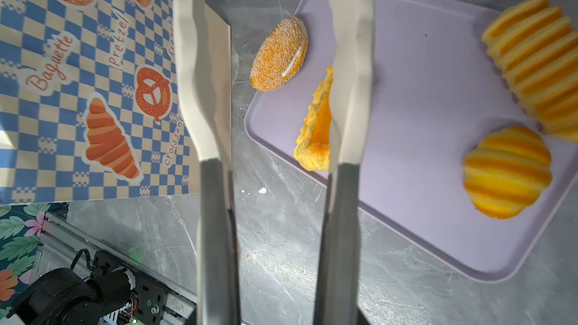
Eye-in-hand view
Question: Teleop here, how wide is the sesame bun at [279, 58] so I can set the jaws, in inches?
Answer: ~2.4 in.

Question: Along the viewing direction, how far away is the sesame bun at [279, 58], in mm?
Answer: ~332 mm.

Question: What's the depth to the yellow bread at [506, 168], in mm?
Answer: ~234 mm.

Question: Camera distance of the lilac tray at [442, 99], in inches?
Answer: ~11.8 in.

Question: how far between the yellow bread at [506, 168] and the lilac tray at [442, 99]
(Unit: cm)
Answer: ~10.3 cm.

